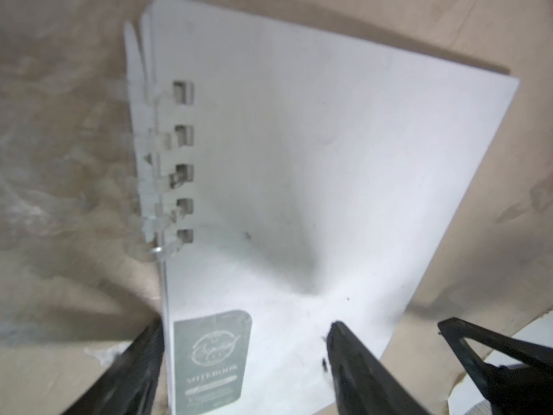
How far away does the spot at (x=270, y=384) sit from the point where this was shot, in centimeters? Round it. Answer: 13 centimeters, roughly.
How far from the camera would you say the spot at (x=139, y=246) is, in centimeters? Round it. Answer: 7 centimeters.
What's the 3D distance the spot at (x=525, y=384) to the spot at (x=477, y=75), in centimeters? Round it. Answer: Somewhere around 19 centimeters.
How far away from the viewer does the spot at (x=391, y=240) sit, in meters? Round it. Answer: Close to 0.13 meters.
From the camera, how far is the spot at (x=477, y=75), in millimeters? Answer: 99 millimeters or so.
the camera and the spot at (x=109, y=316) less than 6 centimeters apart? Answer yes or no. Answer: no
